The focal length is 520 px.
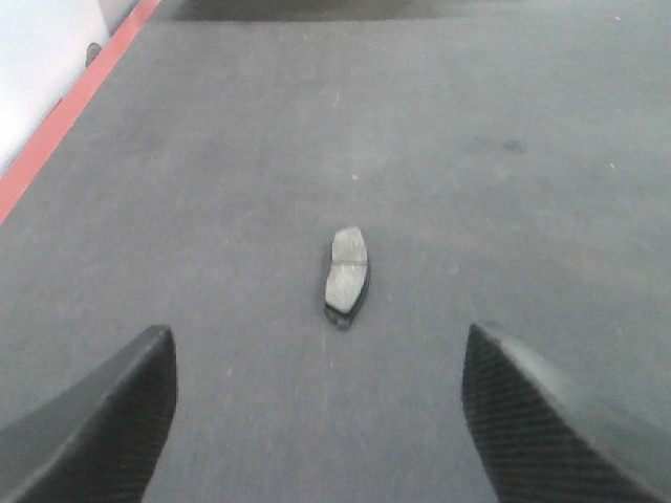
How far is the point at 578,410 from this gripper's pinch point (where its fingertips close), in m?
0.056

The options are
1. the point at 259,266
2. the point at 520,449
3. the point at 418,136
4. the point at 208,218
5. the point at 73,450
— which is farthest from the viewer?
the point at 418,136

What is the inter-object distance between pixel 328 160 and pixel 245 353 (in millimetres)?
265

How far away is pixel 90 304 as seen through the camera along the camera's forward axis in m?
0.452

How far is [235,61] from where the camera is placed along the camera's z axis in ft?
2.614

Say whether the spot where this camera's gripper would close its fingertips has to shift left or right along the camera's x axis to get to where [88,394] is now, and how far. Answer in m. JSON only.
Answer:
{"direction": "left", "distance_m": 0.039}

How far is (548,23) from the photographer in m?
0.842

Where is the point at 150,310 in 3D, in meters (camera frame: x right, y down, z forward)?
(-0.148, 0.070, 0.445)

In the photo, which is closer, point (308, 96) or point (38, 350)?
point (38, 350)

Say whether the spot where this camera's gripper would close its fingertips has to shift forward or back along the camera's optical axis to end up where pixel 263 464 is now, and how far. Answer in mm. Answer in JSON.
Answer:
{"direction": "forward", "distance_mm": 228}

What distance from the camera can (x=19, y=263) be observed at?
49.1 cm

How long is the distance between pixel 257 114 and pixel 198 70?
16.8 cm

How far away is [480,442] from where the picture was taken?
11.2 centimetres

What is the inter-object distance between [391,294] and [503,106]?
349 millimetres

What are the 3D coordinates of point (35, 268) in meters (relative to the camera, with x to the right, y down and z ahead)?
(-0.268, 0.037, 0.485)

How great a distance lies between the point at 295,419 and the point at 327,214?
21.9cm

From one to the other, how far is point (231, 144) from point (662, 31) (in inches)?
27.25

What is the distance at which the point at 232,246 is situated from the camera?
499 mm

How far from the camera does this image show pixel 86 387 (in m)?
0.089

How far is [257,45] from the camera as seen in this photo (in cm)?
83.6

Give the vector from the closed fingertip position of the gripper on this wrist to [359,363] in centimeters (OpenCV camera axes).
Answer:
(2.7, 7.4, 28.0)

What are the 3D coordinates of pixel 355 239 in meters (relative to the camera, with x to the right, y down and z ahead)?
(0.030, 0.010, 0.479)

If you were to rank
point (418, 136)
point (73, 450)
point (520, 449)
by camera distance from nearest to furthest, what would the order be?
1. point (73, 450)
2. point (520, 449)
3. point (418, 136)

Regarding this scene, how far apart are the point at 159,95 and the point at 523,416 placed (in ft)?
2.360

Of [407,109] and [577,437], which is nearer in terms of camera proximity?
[577,437]

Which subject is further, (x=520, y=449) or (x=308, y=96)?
(x=308, y=96)

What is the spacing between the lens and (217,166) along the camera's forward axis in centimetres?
59.6
